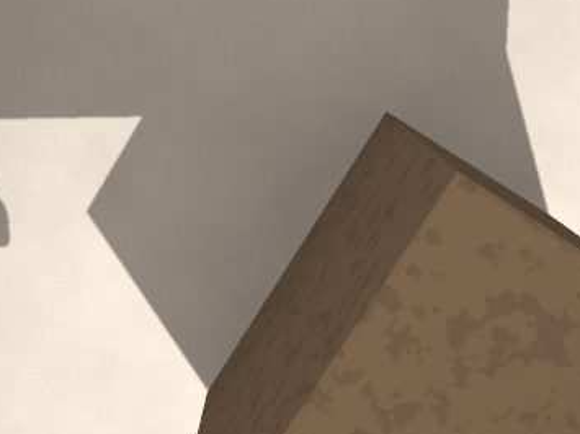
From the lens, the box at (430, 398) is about 12.1 cm away.
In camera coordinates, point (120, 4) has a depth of 19.9 cm.
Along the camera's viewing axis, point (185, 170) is 20.7 cm out.
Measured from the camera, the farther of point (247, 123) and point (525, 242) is point (247, 123).
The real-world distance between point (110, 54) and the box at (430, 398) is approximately 11.9 cm.
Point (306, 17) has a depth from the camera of 19.9 cm.
